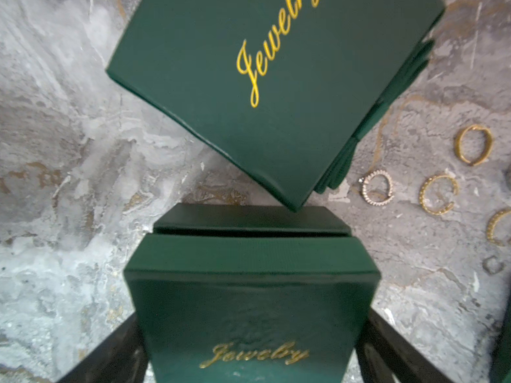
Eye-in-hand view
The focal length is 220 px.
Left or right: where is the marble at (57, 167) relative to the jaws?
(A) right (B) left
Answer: (B) left
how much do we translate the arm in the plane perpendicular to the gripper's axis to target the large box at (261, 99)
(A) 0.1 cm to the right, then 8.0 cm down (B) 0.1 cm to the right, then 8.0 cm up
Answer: (B) 0.1 cm to the right, then 8.0 cm up
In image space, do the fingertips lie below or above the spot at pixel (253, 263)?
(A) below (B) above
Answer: (A) below
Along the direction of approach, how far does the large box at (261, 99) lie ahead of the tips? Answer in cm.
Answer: 2.1 cm
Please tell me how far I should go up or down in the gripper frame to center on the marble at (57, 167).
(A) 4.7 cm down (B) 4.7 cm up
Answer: (B) 4.7 cm up
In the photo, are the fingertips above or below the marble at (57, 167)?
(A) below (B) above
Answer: (A) below
